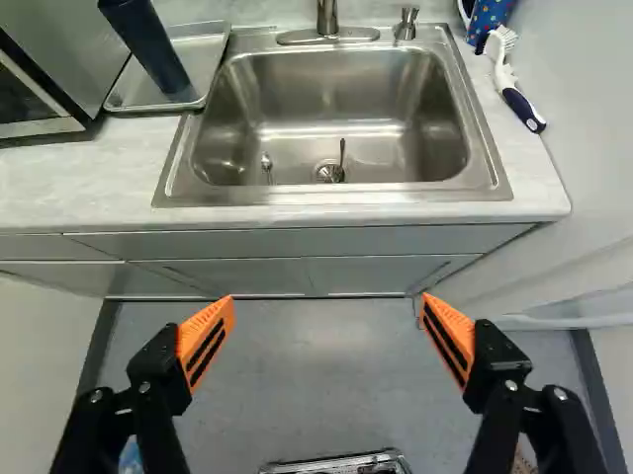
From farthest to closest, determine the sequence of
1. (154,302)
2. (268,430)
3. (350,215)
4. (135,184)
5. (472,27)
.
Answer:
1. (154,302)
2. (268,430)
3. (472,27)
4. (135,184)
5. (350,215)

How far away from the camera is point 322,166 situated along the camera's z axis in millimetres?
702

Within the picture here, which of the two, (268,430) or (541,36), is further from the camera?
(268,430)

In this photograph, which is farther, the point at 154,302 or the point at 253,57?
the point at 154,302

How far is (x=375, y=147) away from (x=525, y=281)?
51.6 cm

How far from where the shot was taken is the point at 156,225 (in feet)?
1.399

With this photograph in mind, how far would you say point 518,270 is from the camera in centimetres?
51.5

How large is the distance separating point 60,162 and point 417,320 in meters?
1.343

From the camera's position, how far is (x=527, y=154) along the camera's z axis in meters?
0.438

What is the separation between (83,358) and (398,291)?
60.05 inches

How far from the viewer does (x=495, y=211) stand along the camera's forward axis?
40.2 cm

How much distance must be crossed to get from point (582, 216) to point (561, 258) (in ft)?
0.257

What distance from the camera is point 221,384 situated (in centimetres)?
108.5

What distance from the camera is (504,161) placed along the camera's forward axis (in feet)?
1.426

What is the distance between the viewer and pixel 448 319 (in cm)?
14.3

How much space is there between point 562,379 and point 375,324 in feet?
2.919

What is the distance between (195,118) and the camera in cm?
51.2

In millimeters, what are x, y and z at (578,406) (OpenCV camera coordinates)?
(103, 66, 93)

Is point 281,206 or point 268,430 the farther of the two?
point 268,430

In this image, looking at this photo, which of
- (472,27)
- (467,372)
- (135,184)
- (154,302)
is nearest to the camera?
(467,372)

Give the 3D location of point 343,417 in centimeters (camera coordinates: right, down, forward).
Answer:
(7.9, 74.3, 102.7)

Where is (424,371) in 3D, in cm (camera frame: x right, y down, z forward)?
(45.6, 57.6, 108.6)

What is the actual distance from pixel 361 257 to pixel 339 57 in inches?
20.17
